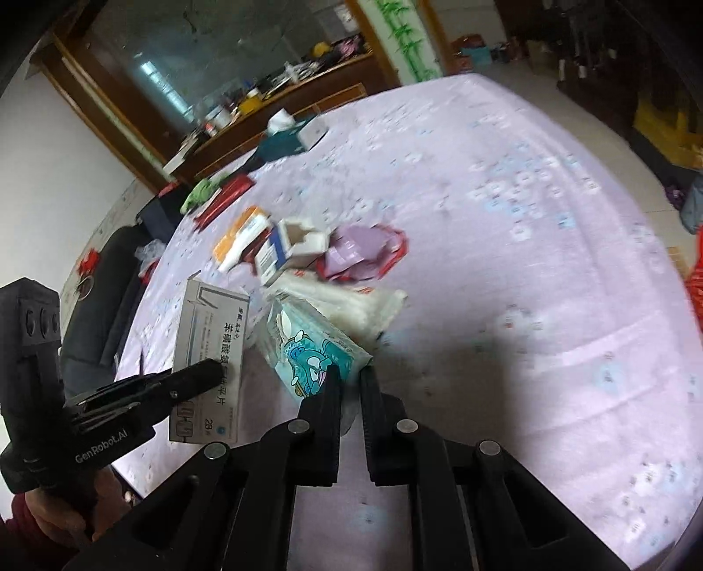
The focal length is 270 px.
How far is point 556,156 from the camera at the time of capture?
213 mm

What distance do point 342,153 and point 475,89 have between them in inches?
13.21

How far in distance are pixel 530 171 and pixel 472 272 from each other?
160 millimetres

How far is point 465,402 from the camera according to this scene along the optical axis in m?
0.157

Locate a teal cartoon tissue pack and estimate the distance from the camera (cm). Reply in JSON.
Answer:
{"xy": [308, 351], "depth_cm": 13.4}

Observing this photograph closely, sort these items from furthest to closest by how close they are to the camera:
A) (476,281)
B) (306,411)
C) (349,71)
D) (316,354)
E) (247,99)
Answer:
(247,99) → (349,71) → (476,281) → (316,354) → (306,411)

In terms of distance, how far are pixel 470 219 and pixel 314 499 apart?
27.4 cm

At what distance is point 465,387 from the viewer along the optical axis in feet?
0.531

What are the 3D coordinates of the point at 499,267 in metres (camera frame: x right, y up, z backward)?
(0.124, 0.029, -0.192)

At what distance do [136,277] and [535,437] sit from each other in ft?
5.265

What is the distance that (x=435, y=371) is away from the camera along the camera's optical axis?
0.178 m

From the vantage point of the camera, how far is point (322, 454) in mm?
68

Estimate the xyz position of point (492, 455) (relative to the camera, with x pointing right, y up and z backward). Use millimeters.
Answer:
(42, -44, -60)

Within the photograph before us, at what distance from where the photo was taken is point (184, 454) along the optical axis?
0.237 meters

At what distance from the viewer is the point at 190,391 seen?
136 millimetres

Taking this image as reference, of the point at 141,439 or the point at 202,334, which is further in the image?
the point at 202,334

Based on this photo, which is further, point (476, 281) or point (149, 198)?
point (149, 198)

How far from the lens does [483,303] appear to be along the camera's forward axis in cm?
18.5
